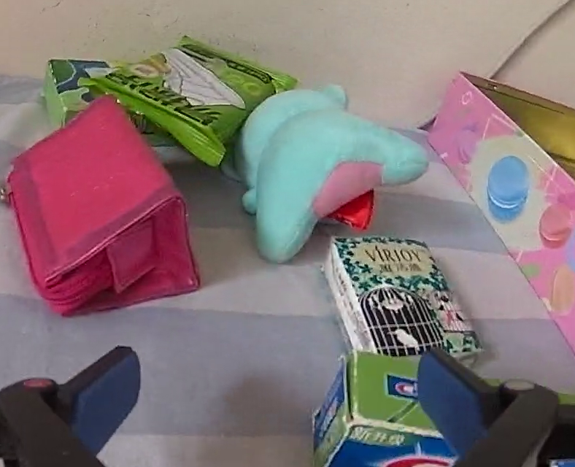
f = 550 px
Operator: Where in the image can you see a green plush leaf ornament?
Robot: Can't see any green plush leaf ornament
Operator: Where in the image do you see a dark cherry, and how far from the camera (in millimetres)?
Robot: Not in frame
